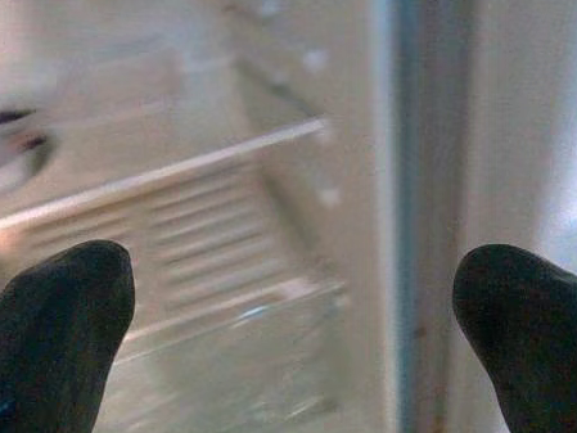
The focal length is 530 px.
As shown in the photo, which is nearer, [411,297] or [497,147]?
[497,147]

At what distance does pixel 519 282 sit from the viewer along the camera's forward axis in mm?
82

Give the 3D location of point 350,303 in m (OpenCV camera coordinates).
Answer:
(0.065, 0.093, 0.553)

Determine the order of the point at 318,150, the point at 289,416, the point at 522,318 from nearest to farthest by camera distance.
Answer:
the point at 522,318
the point at 318,150
the point at 289,416

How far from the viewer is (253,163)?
713mm

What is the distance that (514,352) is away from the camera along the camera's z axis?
8.4 centimetres

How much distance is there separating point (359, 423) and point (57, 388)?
650mm

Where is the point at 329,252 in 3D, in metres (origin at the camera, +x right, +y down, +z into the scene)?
(0.042, 0.038, 0.548)

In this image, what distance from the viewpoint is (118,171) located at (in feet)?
1.314

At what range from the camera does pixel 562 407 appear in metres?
0.072

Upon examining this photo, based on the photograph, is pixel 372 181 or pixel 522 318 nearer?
pixel 522 318

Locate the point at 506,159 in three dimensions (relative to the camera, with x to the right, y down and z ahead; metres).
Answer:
(0.115, -0.029, 0.279)

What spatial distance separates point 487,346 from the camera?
93 millimetres

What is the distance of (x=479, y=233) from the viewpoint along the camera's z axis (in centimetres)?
32.9

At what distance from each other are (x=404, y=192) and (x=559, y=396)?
324 millimetres

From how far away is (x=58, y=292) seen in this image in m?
0.071

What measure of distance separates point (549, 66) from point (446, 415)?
0.345 meters

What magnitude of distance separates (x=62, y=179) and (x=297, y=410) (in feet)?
1.400

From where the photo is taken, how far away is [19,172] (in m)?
0.395

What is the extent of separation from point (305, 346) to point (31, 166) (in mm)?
355

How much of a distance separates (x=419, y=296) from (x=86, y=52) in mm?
447

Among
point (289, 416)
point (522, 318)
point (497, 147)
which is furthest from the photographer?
point (289, 416)

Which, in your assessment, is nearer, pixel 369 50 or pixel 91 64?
pixel 369 50
